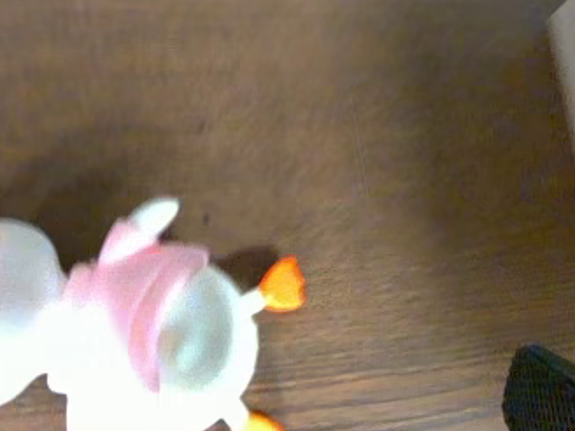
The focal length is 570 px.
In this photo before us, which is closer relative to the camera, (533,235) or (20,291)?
(20,291)

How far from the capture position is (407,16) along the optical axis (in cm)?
22.3

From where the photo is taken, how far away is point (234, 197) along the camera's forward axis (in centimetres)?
19.9

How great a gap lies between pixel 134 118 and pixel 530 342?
15.7 cm

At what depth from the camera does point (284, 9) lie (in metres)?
0.218

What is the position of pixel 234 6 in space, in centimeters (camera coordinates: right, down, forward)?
(-2.1, -8.2, 21.7)

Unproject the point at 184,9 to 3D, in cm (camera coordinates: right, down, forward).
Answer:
(-4.0, -8.0, 21.4)

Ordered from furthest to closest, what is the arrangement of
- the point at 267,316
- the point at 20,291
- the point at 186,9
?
1. the point at 186,9
2. the point at 267,316
3. the point at 20,291

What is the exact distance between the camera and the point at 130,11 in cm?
21.2

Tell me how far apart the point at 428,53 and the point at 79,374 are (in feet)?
0.547

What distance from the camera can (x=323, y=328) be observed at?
7.57 inches

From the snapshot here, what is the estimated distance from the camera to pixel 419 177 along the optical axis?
0.208 metres

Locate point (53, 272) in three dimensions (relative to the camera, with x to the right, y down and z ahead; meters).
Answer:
(-0.066, 0.016, 0.156)

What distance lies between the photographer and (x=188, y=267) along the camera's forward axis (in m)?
0.154

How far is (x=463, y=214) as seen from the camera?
0.206 m

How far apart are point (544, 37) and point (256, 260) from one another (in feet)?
0.471

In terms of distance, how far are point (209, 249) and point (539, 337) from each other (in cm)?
11.4

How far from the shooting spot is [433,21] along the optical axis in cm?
22.3

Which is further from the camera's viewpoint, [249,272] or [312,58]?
[312,58]

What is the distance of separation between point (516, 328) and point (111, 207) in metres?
0.143

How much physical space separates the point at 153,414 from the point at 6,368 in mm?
40

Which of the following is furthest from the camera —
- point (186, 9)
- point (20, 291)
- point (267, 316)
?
point (186, 9)
